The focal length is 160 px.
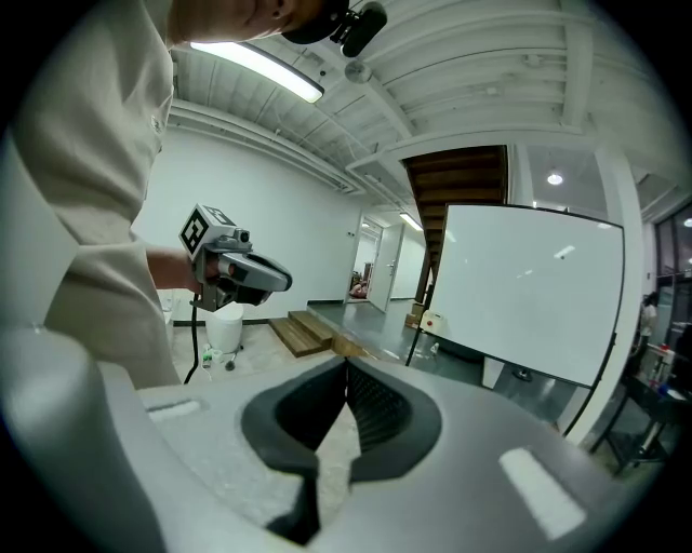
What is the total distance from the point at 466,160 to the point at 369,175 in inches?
54.36

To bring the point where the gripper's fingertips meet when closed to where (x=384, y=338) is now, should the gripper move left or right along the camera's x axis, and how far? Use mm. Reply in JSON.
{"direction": "right", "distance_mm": 511}

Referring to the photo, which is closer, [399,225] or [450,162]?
[450,162]

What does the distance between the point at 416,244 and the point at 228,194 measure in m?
4.876

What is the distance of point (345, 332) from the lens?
7.065ft

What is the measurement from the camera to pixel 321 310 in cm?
277.4

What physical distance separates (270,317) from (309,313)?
0.660 meters

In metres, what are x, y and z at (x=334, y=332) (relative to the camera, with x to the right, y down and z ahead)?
(-0.189, 0.780, 2.218)

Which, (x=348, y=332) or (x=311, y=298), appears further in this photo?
(x=311, y=298)

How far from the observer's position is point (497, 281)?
726 mm

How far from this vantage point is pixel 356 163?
212.3cm

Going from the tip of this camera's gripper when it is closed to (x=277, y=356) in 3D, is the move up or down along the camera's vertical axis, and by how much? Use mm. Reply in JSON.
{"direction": "down", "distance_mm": 870}

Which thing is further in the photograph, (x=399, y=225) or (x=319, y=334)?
(x=399, y=225)

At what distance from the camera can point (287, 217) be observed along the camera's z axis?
7.548 feet

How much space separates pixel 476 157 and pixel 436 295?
1606 mm

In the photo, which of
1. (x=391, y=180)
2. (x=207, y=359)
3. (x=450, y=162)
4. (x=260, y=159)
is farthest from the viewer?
(x=391, y=180)

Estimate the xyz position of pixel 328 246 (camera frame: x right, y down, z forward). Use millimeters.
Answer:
(-357, -536, 2873)

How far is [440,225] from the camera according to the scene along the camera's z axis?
230.6cm

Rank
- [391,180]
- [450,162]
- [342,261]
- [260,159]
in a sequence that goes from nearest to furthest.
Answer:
[450,162]
[260,159]
[391,180]
[342,261]

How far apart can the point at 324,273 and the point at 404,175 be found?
2046 mm

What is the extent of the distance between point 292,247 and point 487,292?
2.433 m

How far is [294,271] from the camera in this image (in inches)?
100.64

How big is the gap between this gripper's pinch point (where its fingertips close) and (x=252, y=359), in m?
1.901

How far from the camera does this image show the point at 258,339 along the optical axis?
190.0cm

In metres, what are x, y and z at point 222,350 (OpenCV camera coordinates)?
(-1.345, 0.790, 1.400)

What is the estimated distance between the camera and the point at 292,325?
2.389 metres

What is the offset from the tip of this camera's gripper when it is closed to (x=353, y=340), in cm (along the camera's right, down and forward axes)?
(6.8, 75.0, 185.3)
